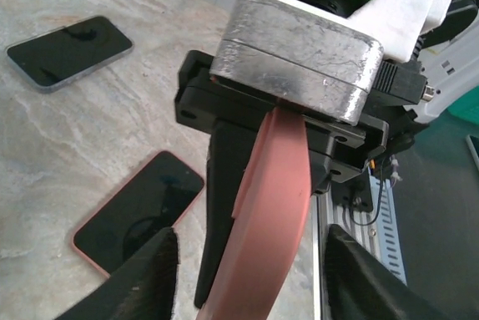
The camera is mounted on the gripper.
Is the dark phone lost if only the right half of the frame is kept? Yes.
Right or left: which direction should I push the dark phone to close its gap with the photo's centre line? Right.
